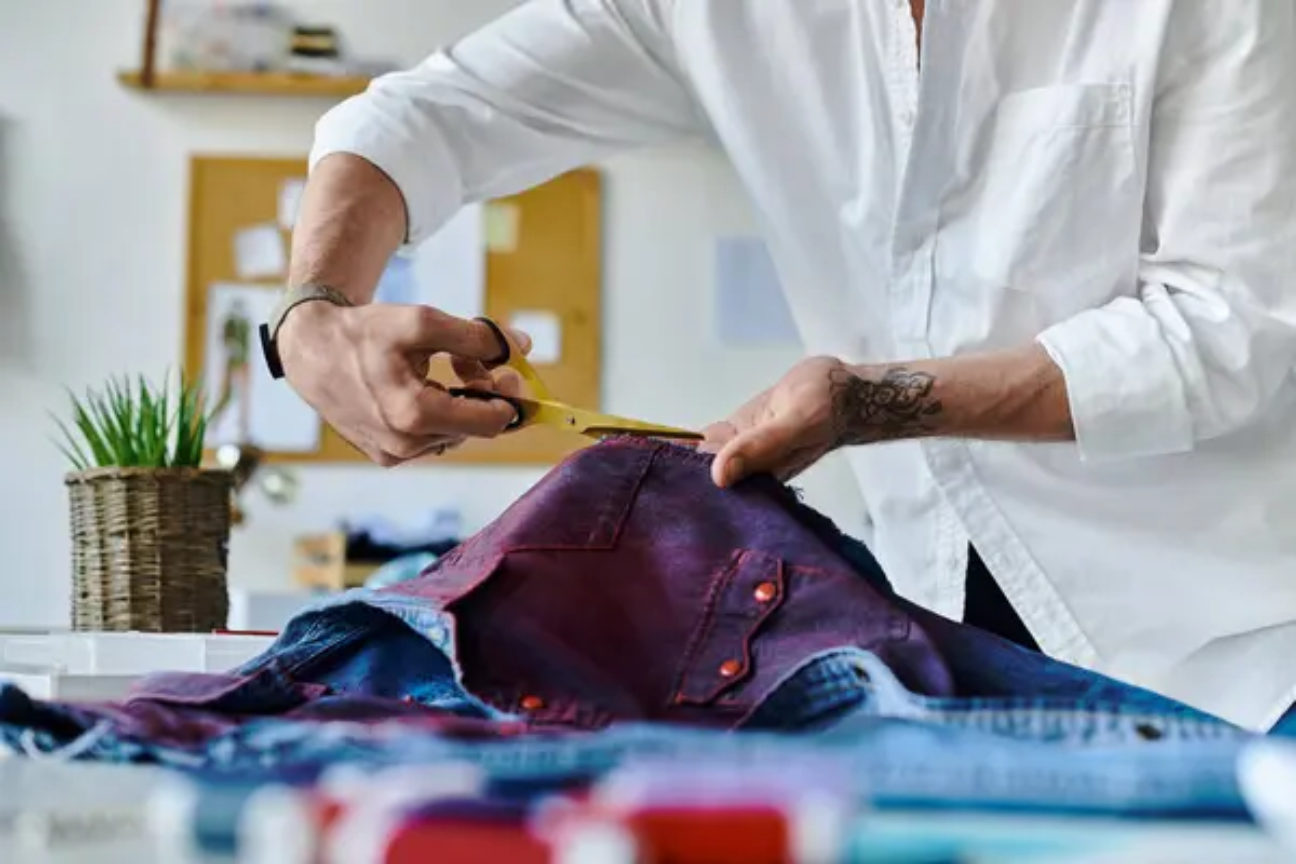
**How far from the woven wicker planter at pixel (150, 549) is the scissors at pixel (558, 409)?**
0.5 m

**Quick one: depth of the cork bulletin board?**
3.8 m

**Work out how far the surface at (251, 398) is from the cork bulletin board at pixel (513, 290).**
0.5 m

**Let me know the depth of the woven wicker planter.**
1.9 m

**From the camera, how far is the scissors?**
1.5 m

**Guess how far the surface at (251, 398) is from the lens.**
3.8 m

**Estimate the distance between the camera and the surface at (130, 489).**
1.9 m

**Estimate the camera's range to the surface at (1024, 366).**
1.6 m

